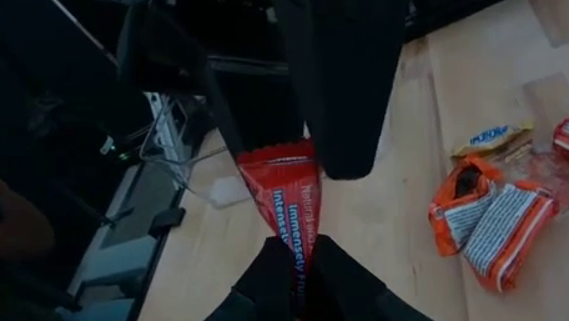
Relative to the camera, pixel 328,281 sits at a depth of 7.7 centimeters.
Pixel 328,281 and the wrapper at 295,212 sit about 2.5 centimeters from each other.
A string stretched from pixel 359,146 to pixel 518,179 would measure 24.2 centimeters.
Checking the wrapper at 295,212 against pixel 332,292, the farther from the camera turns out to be the wrapper at 295,212.
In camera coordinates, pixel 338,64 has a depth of 9.3 centimeters.
